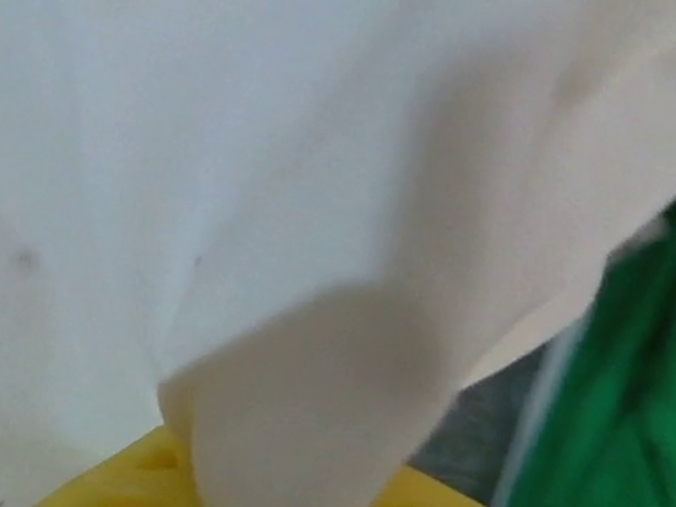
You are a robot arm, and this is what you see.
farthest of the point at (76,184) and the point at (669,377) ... The point at (669,377).
